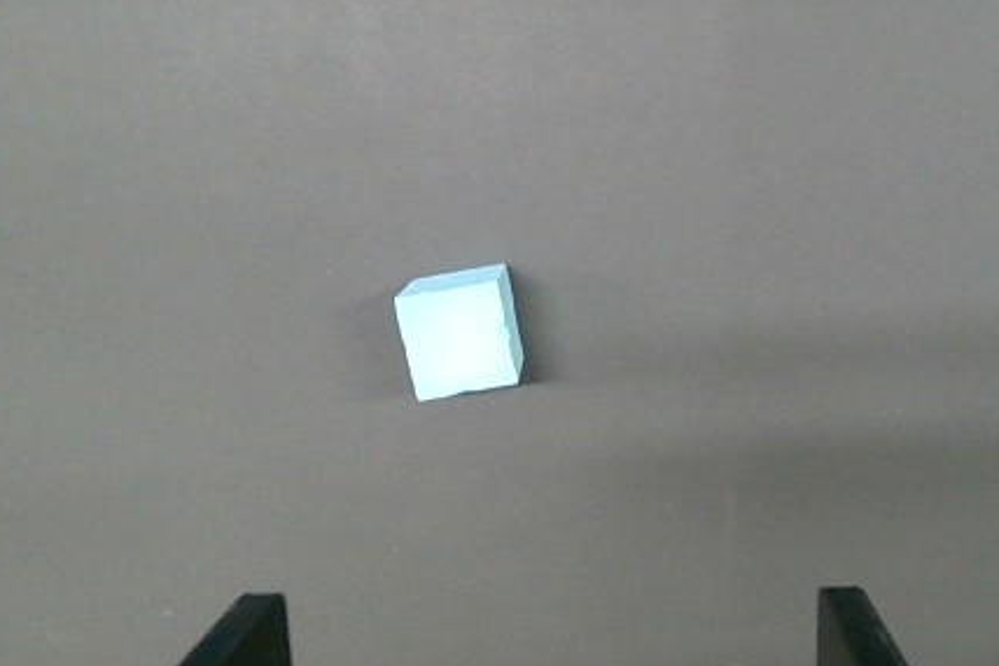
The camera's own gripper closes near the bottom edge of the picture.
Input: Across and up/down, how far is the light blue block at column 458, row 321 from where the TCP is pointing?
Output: 8 cm left, 2 cm up.
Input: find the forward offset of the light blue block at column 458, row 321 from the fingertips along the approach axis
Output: 35 cm.
